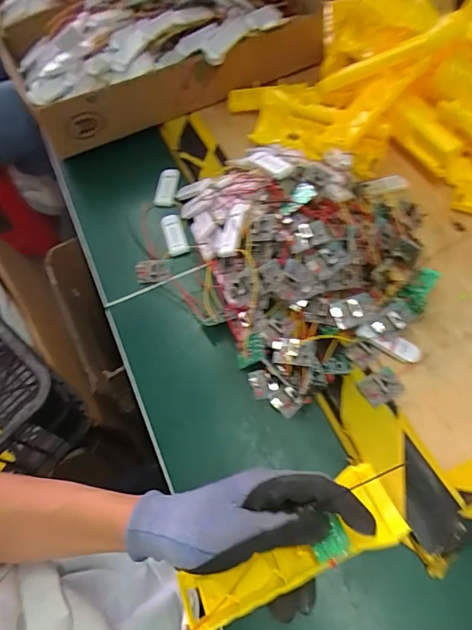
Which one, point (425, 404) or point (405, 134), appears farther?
point (405, 134)

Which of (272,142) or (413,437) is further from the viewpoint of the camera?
(272,142)

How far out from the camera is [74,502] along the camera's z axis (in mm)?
329

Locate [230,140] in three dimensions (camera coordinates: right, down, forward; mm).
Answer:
(-8, -259, 622)

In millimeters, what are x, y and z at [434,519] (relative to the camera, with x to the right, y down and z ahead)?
(150, 155, 317)

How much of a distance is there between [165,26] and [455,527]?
58.4 cm

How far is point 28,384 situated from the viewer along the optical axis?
0.64 m

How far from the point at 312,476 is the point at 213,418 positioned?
0.13 m

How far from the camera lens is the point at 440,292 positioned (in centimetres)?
40.4

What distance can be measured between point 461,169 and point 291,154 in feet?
0.62

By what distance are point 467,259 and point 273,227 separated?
0.653 feet

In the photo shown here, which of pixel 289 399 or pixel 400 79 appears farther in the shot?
pixel 400 79

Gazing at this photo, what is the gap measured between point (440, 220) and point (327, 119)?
0.17m

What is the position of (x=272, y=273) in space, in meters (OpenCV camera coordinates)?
(0.035, -0.039, 0.395)

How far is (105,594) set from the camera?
404 mm

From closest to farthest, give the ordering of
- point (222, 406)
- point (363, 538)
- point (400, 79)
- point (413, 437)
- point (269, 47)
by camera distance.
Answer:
point (363, 538) → point (413, 437) → point (222, 406) → point (400, 79) → point (269, 47)

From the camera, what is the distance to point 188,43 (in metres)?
0.47

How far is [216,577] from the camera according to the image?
295mm

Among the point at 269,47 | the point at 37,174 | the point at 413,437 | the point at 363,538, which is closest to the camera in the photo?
the point at 363,538

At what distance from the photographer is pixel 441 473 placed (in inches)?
13.28

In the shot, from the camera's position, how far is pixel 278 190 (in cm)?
41.2

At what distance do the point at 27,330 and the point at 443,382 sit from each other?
2.153ft

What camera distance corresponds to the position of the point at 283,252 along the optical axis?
40.1 cm
